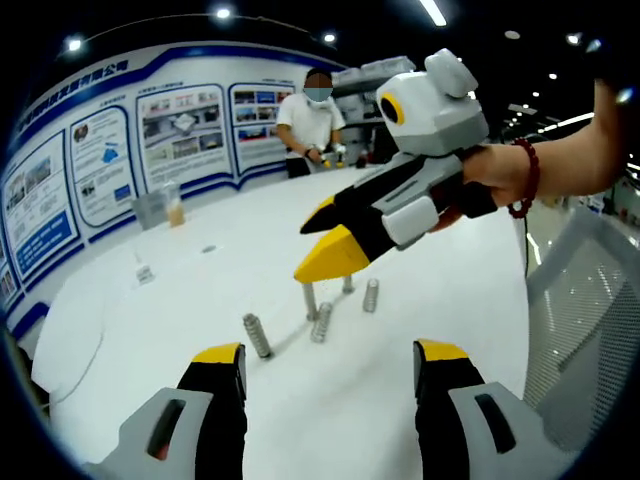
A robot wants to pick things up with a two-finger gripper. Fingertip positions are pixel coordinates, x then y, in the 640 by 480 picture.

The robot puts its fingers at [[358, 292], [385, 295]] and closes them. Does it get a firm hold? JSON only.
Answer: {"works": true}

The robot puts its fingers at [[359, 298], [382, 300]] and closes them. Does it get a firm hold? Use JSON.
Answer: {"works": true}

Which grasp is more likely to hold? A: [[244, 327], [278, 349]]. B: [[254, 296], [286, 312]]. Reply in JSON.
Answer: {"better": "A", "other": "misses"}

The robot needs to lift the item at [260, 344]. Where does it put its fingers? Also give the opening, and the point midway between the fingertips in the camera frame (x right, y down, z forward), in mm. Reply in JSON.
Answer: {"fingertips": [[239, 351], [276, 326]], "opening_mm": 46, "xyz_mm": [-65, 91, 184]}

